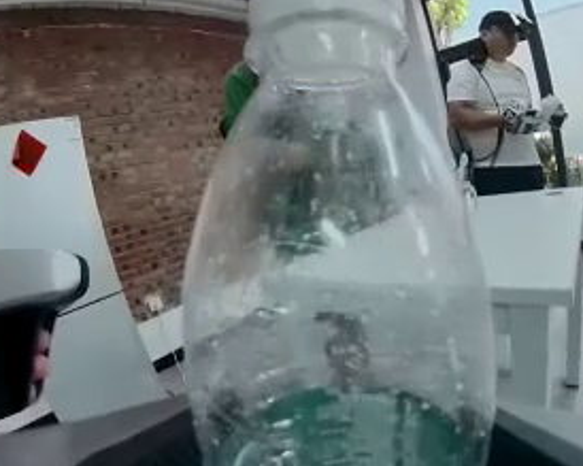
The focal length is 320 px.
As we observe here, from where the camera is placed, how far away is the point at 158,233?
219.3 cm

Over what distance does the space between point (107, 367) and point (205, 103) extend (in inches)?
75.45

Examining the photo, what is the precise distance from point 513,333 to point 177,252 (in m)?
2.22

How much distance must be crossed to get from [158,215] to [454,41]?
285.5 centimetres

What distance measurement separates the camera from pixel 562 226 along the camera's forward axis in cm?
46.0

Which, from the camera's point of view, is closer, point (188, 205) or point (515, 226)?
point (515, 226)

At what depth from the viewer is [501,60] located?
4.151 ft

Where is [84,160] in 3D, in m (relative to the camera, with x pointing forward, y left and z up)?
(1.390, 0.962, 0.329)

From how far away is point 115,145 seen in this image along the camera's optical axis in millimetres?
2022

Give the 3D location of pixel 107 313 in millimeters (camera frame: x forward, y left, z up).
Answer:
(1424, 869, -366)

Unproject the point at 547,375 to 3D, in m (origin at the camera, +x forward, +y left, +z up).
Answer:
(0.298, -0.312, -0.181)

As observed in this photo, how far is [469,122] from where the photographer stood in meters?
1.29

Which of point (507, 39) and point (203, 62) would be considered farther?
point (203, 62)

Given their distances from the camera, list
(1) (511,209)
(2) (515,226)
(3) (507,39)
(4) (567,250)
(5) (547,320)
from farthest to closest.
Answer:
(3) (507,39) > (1) (511,209) > (2) (515,226) > (4) (567,250) > (5) (547,320)

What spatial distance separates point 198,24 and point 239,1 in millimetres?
373

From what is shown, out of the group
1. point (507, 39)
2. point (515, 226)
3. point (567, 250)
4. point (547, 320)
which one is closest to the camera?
point (547, 320)

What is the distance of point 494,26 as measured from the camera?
1190 millimetres

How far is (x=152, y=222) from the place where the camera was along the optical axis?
85.24 inches

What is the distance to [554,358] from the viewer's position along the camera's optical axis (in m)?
1.01

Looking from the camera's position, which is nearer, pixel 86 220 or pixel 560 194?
pixel 560 194

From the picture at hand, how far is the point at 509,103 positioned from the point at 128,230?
2.31 m

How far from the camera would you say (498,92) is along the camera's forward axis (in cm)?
124.3

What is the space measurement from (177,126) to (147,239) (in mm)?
828
